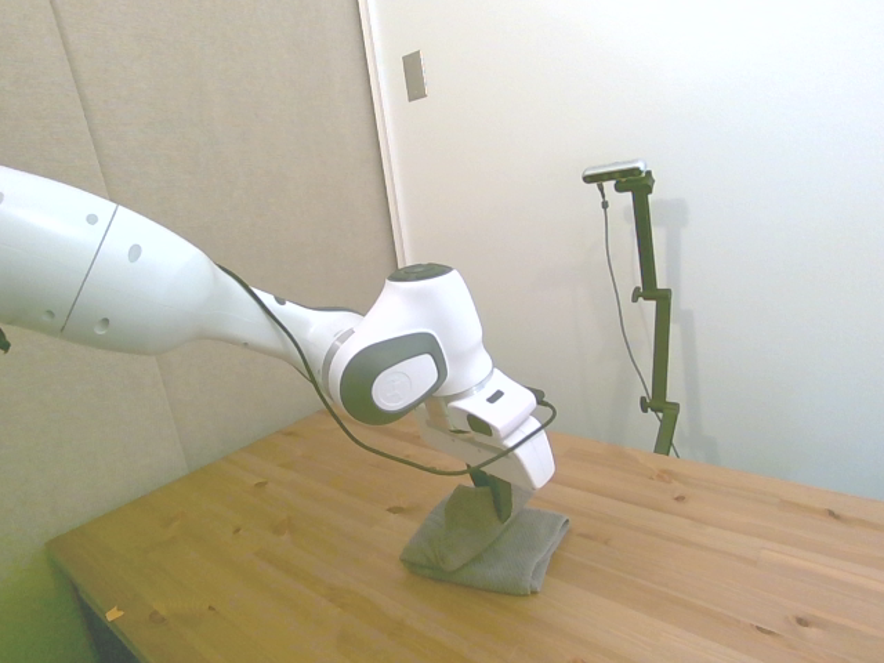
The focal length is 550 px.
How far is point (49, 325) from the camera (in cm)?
38.3
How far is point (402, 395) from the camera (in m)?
0.522
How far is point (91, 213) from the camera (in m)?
0.381
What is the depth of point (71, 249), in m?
0.365
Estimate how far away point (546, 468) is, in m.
0.579
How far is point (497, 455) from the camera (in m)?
0.604
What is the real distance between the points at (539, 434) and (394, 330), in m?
0.190
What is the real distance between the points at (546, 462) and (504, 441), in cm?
5.4
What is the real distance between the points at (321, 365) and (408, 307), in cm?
11.0
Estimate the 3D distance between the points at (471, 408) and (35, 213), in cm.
39.9
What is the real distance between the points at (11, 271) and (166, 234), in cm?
10.0
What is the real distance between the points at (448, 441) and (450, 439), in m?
0.008
